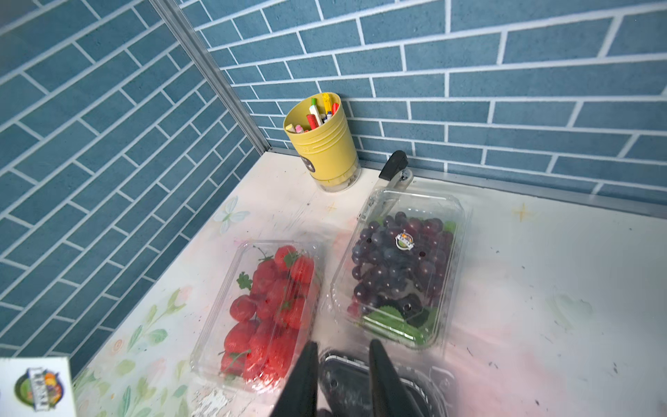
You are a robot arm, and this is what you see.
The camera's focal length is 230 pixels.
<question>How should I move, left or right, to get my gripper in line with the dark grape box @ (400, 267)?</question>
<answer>right</answer>
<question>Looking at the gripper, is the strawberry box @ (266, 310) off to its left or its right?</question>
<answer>left</answer>
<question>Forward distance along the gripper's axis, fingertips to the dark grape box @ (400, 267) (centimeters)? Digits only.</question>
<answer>17.8</answer>
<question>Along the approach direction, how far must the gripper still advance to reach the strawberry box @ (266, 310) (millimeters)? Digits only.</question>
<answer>196</answer>
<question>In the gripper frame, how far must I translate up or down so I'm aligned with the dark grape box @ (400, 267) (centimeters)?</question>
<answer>down 9.9</answer>
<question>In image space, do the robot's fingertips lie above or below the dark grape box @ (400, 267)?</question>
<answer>below</answer>
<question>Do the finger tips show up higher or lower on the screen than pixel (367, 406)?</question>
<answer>higher</answer>
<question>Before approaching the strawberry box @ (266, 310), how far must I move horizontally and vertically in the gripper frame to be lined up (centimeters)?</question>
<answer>left 10.8 and down 19.1</answer>
